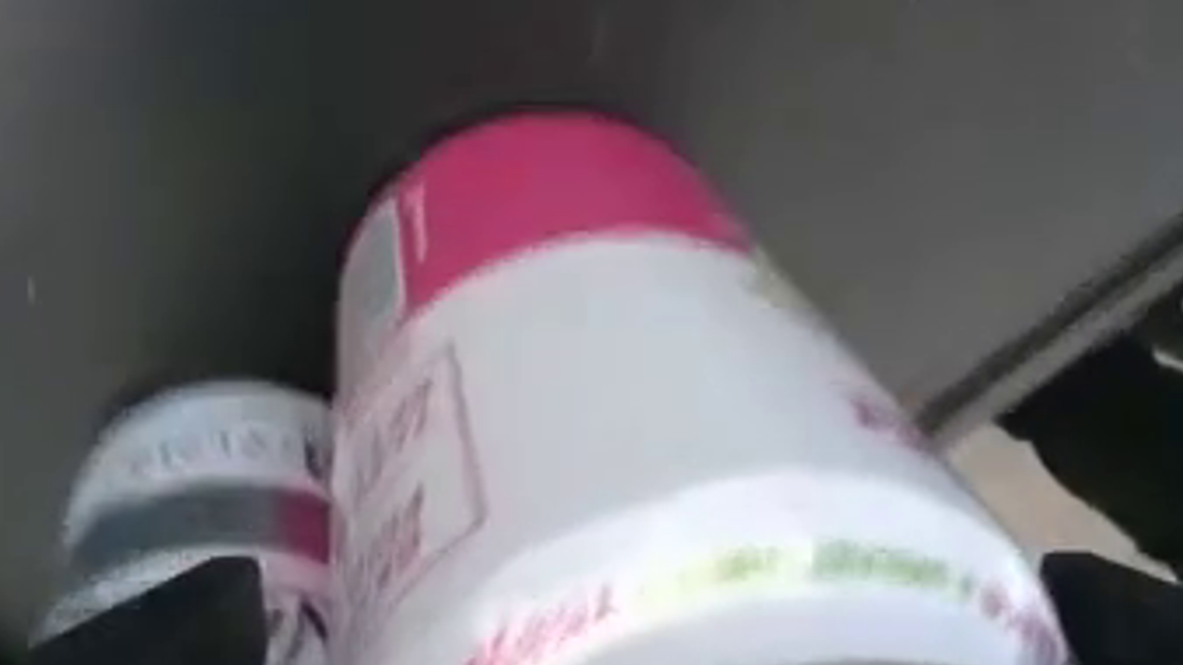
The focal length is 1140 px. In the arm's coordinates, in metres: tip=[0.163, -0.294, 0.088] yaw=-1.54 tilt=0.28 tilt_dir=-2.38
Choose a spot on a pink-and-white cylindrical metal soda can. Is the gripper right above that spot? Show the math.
Pink-and-white cylindrical metal soda can: pixel (677, 610)
Where the gripper would land: (646, 610)
Offset right in the picture ≈ -0.004 m
Offset up in the picture ≈ 0.021 m
Picture right, in the arm's axes = (cos(yaw), sin(yaw)) = (cos(-1.54), sin(-1.54)) = (0.031, -1.000)
Picture up, in the arm's axes = (-sin(yaw), cos(yaw)) = (1.000, 0.031)
Move = offset right × picture right + offset up × picture up = -0.004 × (0.031, -1.000) + 0.021 × (1.000, 0.031) = (0.021, 0.005) m
Goal = tip + move = (0.163, -0.294) + (0.021, 0.005) = (0.184, -0.289) m
Distance to move = √(0.021² + 0.005²) = 0.022 m
Lined up (within 0.02 m)? 0.022 ≥ 0.02, so no
